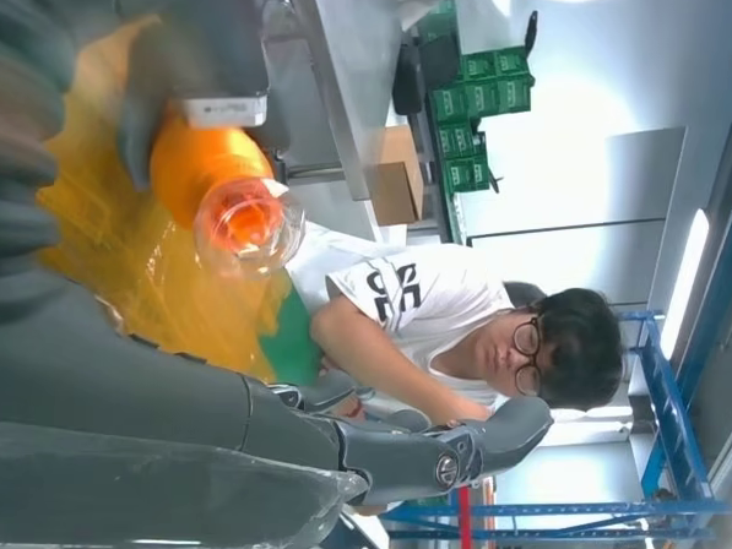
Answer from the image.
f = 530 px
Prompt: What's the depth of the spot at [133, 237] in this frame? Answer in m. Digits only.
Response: 0.485

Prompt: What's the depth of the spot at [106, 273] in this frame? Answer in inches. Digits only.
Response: 17.8

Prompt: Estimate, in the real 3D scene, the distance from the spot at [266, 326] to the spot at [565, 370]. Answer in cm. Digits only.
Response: 44.8

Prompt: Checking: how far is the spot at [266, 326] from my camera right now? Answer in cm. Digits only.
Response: 74.6

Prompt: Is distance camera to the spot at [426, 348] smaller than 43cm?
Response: no

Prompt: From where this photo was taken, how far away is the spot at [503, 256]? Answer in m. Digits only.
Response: 4.764

